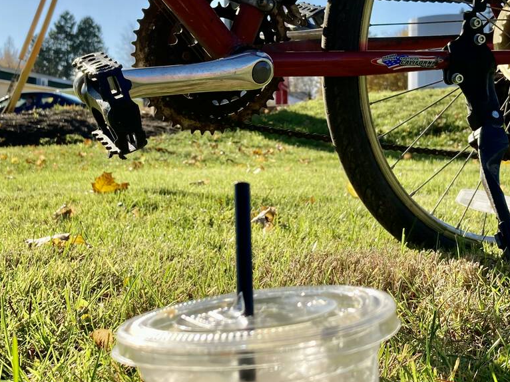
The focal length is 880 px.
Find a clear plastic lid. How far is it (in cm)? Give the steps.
Pixel: (260, 329)
Edge pixels: (114, 345), (393, 311)
Apparent span = √((393 − 114)² + (345 − 311)²) = 281 px
Real span ≈ 9.9 cm
Depth = focal length × real span / apparent span = 880 × 9.9 / 281 = 31.0 cm
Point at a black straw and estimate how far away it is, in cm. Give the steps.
Pixel: (245, 268)
Edge pixels: (242, 183), (248, 381)
Apparent span = √((248 − 242)² + (381 − 183)²) = 198 px
Real span ≈ 7.3 cm
Depth = focal length × real span / apparent span = 880 × 7.3 / 198 = 32.4 cm
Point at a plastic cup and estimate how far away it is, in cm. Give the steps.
Pixel: (260, 365)
Edge pixels: (117, 360), (398, 327)
Apparent span = √((398 − 117)² + (360 − 327)²) = 283 px
Real span ≈ 9.7 cm
Depth = focal length × real span / apparent span = 880 × 9.7 / 283 = 30.2 cm
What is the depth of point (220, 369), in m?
0.295
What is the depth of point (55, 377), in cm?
43.1
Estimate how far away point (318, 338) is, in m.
0.294
